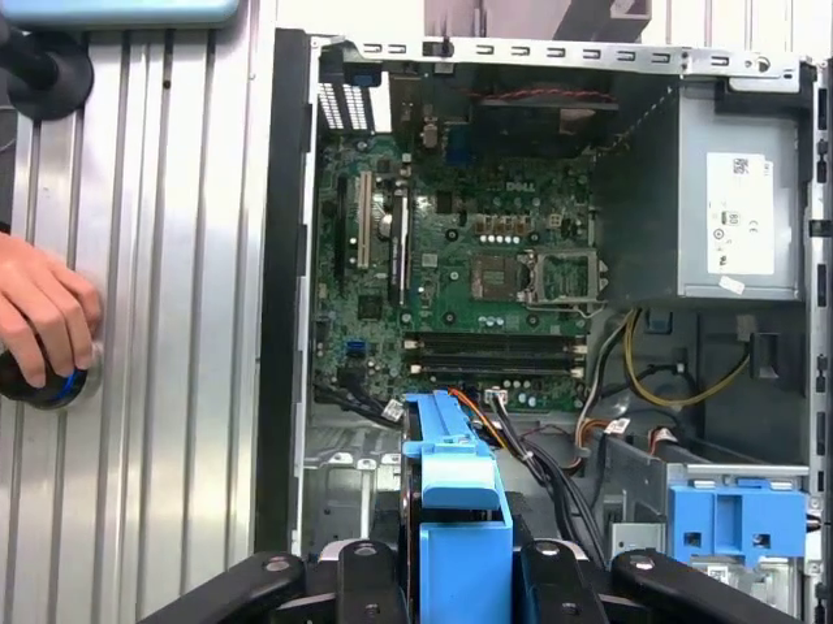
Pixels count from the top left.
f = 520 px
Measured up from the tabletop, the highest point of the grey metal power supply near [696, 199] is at 0.151 meters.
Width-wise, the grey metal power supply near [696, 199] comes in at 0.158 meters.
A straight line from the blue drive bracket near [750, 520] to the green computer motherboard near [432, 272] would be 0.293 meters long.
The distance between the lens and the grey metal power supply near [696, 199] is 0.328 meters.
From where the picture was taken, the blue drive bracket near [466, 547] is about 0.118 meters away.
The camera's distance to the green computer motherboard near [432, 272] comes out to 0.464 meters.
